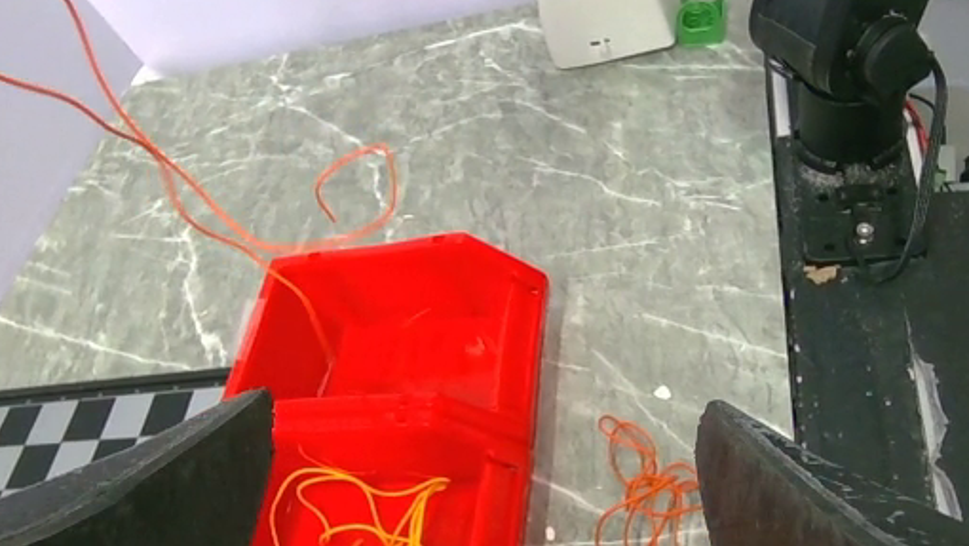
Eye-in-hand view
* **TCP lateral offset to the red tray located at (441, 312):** left by 4.6 cm
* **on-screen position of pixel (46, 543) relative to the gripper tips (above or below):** below
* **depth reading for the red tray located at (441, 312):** 51.4 cm
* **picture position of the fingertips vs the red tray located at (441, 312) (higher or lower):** lower
